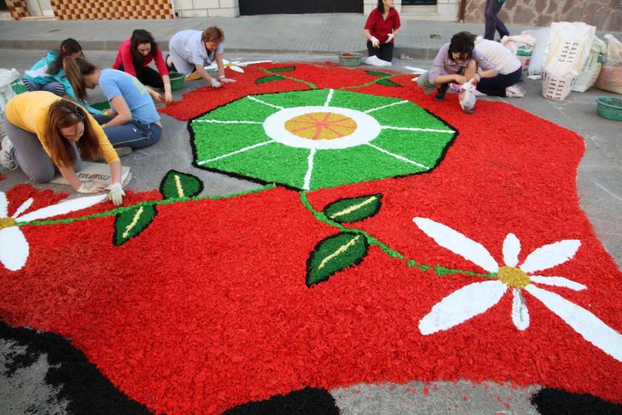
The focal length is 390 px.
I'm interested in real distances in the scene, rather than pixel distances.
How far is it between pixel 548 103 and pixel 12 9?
13.2 m

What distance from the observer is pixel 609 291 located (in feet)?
6.74

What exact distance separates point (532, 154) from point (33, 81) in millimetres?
4825

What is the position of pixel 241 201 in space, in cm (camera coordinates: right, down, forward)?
(-50, -4, 281)

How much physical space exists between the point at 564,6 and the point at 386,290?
28.9 ft

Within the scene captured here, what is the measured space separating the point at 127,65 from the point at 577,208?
15.8 ft

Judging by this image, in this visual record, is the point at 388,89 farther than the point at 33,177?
Yes

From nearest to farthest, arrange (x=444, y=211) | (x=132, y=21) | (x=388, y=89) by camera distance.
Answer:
(x=444, y=211), (x=388, y=89), (x=132, y=21)

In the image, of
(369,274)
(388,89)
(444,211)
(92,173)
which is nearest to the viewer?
(369,274)

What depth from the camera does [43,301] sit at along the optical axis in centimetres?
203

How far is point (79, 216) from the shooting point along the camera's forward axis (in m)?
2.68

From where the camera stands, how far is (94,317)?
1931 millimetres

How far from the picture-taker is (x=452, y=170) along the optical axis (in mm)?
3164

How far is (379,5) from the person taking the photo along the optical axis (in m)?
6.35

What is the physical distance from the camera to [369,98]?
15.6 ft

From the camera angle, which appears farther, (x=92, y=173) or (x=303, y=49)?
(x=303, y=49)

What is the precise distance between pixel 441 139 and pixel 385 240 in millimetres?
1776

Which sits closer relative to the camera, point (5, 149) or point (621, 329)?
point (621, 329)

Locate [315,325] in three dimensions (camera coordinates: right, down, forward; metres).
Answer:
(0.02, 0.56, 1.86)

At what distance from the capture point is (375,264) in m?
2.22

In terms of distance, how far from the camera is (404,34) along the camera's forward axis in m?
7.79

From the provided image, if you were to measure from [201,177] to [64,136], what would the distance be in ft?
3.15

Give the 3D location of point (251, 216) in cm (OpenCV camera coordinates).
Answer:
(-40, 6, 264)
